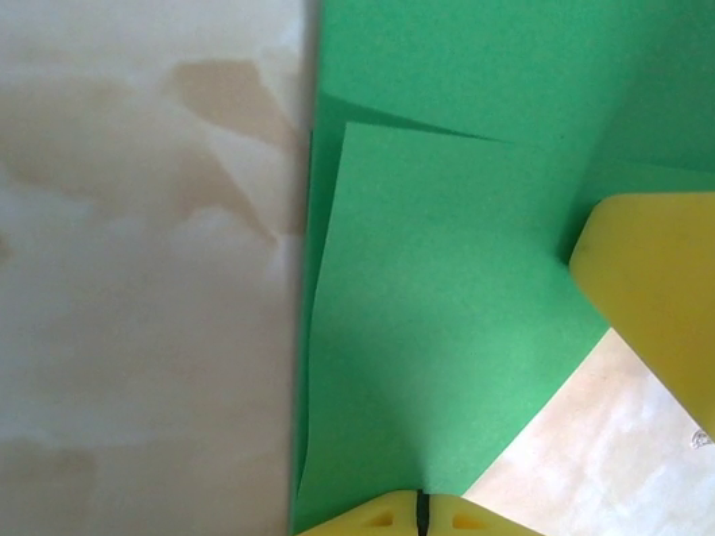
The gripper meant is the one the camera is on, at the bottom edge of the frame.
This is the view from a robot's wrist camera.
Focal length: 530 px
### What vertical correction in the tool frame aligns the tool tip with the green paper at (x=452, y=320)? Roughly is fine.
Just 4 cm up.

